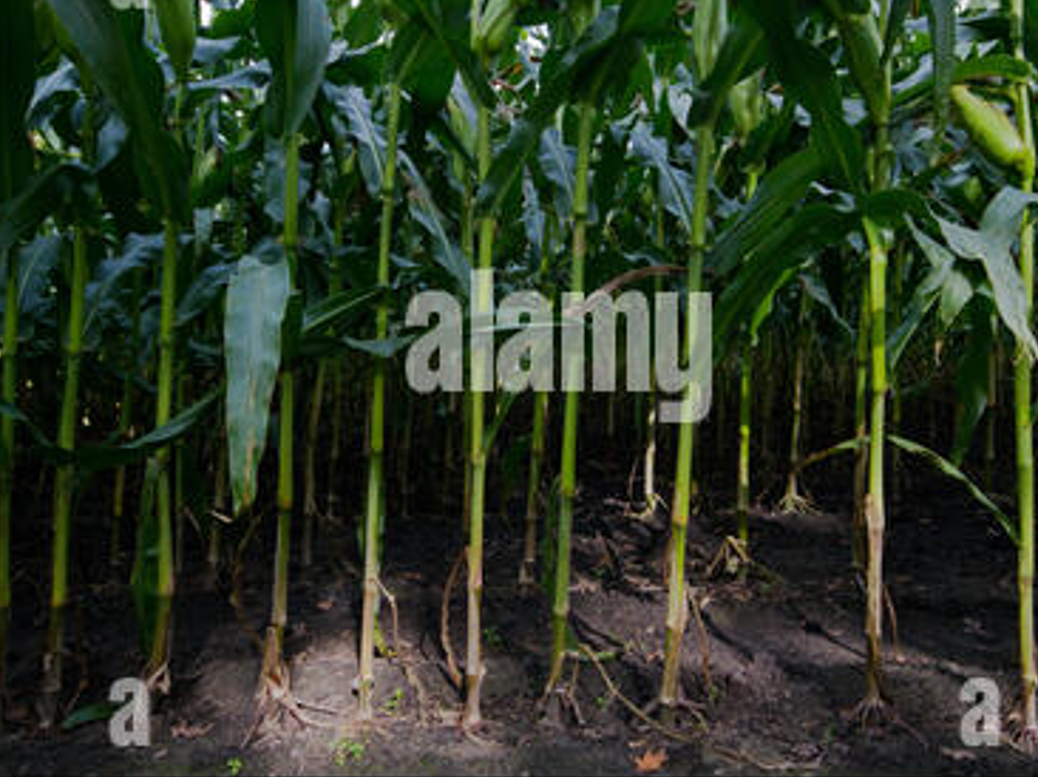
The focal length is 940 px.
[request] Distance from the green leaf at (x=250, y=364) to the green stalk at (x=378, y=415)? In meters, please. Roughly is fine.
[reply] ~0.38 meters
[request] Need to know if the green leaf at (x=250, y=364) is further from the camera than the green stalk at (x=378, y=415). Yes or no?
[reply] No.
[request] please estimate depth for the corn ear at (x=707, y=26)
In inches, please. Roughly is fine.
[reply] The camera is 57 inches from the corn ear at (x=707, y=26).
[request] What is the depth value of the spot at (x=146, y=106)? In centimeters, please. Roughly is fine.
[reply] It's about 129 centimeters away.
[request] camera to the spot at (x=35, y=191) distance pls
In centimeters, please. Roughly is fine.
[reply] It's 134 centimeters away.
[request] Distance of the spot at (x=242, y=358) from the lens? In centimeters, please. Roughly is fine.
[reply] Looks like 116 centimeters.
